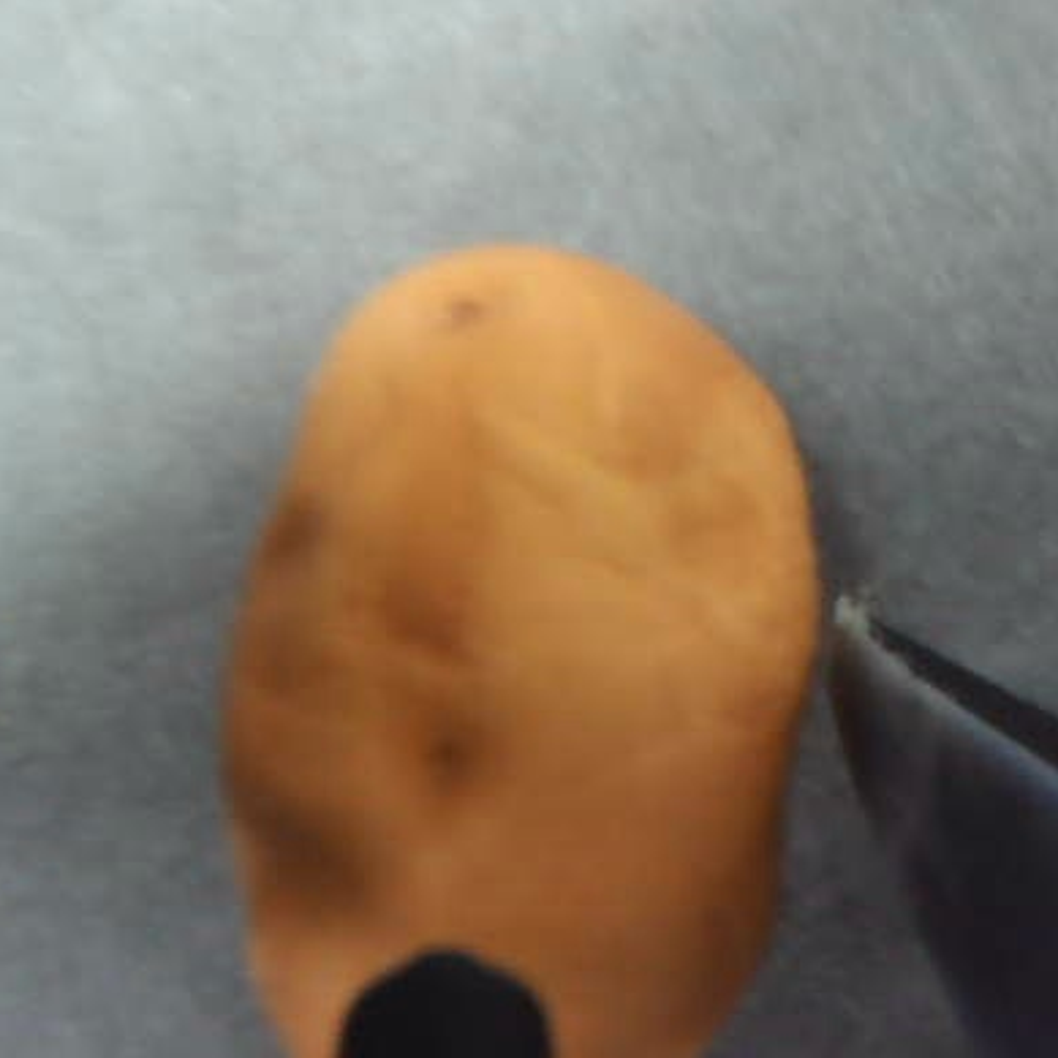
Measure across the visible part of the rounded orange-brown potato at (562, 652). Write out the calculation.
True span ≈ 5.4 cm
Endpoints: (235, 652), (811, 652)
Apparent span = 811 - 235 = 576 px
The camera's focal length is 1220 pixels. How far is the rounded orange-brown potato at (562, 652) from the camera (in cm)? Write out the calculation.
Depth = focal length × true span / apparent span = 1220 × 5.4 / 576 = 11.4 cm
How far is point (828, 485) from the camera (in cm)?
15.6
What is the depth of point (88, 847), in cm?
15.7
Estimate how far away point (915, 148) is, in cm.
17.1
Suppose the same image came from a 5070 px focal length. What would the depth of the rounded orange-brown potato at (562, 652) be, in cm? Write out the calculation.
Depth = focal length × true span / apparent span = 5070 × 5.4 / 576 = 47.5 cm
